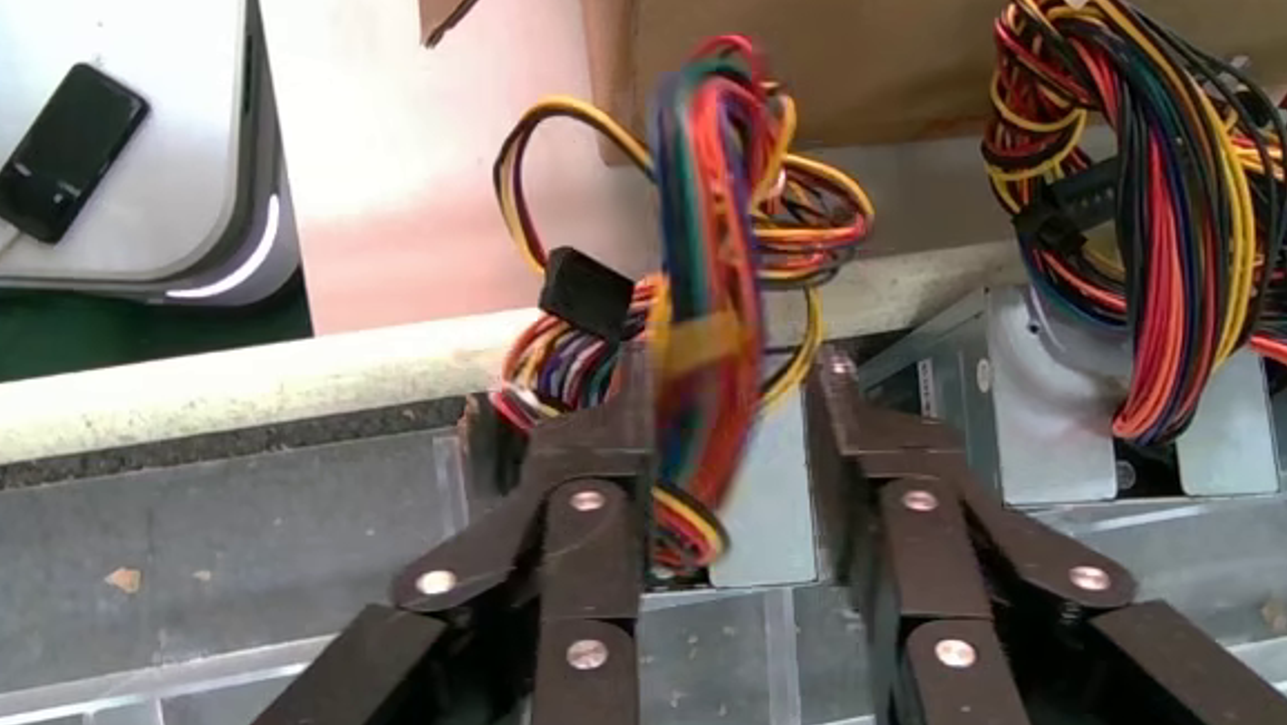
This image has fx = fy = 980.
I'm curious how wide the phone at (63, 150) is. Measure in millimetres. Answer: 83 mm
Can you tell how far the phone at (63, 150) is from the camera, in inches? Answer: 35.7 in
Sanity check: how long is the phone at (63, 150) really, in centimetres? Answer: 16.5 cm
